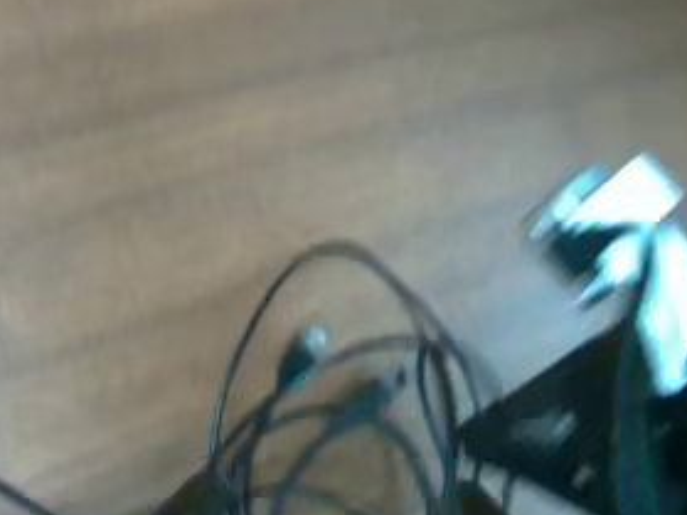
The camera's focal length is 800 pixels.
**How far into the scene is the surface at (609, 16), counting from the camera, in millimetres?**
Close to 519 millimetres.

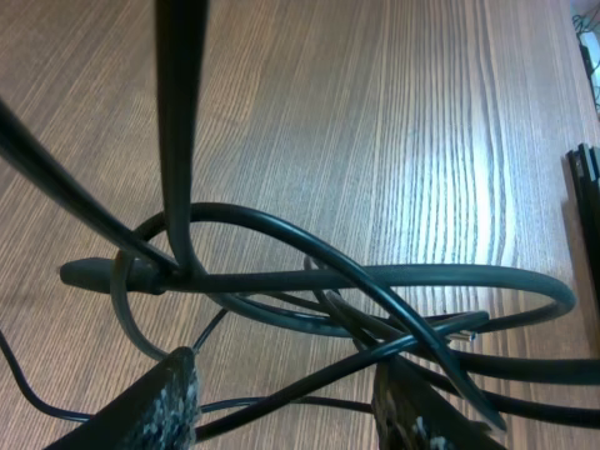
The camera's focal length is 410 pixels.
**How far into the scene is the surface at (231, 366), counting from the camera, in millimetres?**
Close to 269 millimetres.

